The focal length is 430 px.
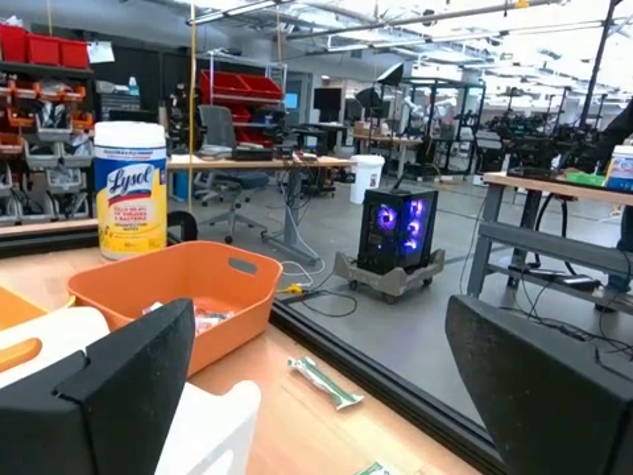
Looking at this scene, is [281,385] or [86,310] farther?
[281,385]

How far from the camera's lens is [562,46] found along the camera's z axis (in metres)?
5.03

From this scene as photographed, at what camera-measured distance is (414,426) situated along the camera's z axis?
0.36 m

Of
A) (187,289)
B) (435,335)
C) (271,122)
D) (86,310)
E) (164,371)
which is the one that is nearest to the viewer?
(164,371)

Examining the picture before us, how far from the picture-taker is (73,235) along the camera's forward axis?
742 millimetres

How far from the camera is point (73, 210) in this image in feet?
6.59

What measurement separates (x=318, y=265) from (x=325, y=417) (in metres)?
2.68

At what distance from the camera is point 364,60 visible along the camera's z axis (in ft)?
17.86

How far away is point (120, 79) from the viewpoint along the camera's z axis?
3.64m

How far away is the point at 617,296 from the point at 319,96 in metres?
3.52

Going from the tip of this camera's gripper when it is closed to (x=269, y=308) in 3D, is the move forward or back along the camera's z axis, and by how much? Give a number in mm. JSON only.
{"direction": "forward", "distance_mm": 354}

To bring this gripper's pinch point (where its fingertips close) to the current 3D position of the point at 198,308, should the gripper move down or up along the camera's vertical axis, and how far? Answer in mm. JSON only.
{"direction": "down", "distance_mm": 69}

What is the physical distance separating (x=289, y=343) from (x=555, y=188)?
1588 millimetres

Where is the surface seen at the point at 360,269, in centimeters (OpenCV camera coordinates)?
(25.7, 19.5, 261.3)

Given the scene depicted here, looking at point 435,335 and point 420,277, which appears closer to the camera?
point 435,335

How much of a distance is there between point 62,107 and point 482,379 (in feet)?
7.34

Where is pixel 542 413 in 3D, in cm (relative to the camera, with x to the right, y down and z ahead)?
(3.9, 3.0, 7.7)

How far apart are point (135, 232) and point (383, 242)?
6.640 ft

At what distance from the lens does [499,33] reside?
5045 mm

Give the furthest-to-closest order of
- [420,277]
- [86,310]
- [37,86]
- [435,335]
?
[420,277] > [435,335] > [37,86] > [86,310]

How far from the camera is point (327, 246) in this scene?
11.212ft

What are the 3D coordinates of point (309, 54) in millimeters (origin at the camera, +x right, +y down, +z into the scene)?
(-102, -2248, 5272)

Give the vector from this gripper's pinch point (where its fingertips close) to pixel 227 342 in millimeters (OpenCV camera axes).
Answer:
(-89, 85, 307)

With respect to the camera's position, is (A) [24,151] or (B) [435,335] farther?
(B) [435,335]

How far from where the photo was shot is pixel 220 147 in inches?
121.50

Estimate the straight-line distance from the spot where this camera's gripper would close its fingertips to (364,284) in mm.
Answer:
2635

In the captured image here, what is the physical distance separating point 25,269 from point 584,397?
2.398ft
